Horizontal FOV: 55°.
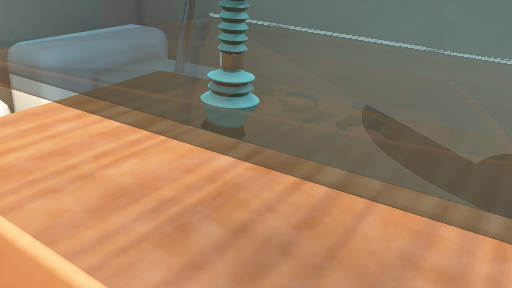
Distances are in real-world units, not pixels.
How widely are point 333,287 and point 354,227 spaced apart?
0.103 m

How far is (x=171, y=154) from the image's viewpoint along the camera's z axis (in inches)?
25.87

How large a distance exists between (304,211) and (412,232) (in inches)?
4.45

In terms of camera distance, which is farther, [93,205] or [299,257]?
[93,205]

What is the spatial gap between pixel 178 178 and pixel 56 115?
303mm

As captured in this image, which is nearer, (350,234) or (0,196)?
(350,234)

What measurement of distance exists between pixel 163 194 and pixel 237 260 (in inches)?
5.81

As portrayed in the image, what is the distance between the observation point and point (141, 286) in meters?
0.407

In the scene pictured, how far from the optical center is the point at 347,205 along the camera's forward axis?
0.549 metres

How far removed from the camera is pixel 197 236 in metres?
0.479

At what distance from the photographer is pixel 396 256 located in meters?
0.462

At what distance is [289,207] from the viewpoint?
1.768 ft

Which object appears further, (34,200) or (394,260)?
(34,200)

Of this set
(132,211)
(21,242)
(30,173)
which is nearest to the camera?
(21,242)

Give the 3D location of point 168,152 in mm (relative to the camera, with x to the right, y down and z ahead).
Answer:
(-118, 11, 663)

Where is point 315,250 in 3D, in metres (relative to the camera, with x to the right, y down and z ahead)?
(0.056, 0.101, 0.465)

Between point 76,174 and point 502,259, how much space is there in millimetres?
472

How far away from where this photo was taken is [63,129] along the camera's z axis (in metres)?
0.724

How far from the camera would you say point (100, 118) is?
2.540 ft

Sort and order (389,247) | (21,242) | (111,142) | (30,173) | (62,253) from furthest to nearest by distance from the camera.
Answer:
(111,142), (30,173), (389,247), (62,253), (21,242)

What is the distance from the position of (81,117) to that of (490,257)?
1.983 ft

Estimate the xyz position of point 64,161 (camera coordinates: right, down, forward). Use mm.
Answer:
(-243, 22, 623)

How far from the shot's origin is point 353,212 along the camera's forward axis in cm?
53.5
